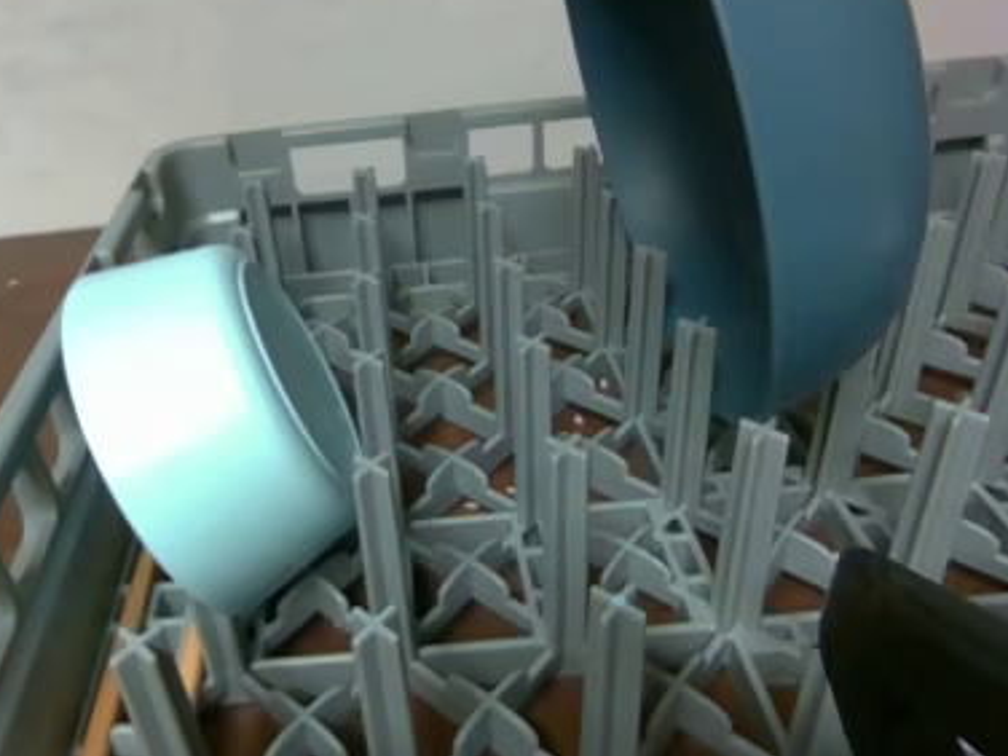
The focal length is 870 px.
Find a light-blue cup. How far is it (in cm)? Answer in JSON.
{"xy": [202, 438], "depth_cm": 22.5}
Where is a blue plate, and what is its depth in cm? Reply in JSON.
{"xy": [751, 103], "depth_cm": 17.2}
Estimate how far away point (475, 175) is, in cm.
40.9
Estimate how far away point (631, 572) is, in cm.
28.9
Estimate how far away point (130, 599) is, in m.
0.292
